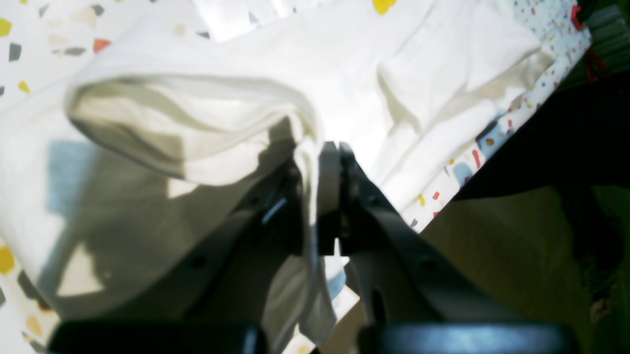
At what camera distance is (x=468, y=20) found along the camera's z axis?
285 millimetres

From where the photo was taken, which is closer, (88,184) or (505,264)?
(88,184)

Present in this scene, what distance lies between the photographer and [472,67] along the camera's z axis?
0.897 feet

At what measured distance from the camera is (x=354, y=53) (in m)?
0.23

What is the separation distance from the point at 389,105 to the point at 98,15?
0.21 meters

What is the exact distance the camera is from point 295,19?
0.684 ft

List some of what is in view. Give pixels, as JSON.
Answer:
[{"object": "T-shirt", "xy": [206, 128]}]

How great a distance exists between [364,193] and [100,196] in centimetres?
13.2

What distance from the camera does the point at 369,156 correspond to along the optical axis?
0.710 feet

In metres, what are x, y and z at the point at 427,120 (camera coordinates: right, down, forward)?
(0.094, -0.052, 0.233)

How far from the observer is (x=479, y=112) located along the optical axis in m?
0.28

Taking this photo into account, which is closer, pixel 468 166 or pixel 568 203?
pixel 468 166

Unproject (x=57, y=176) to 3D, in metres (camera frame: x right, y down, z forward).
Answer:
(-0.126, -0.002, 0.126)

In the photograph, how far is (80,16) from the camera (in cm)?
15.0

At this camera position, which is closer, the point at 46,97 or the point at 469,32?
the point at 46,97

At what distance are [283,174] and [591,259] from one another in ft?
8.94

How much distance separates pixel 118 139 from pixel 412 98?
0.21m

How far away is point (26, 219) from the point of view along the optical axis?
0.394ft
